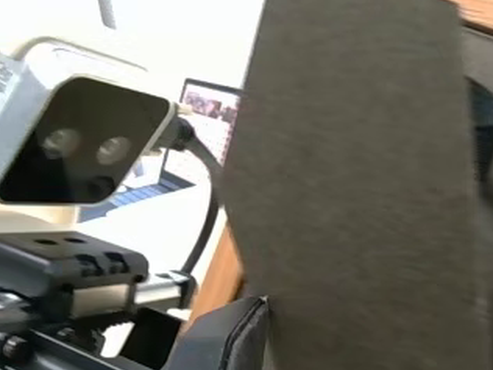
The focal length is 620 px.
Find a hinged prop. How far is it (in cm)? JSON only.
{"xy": [370, 292], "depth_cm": 10.2}
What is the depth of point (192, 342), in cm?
8.0
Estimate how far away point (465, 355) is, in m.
0.102
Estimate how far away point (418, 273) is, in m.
0.100
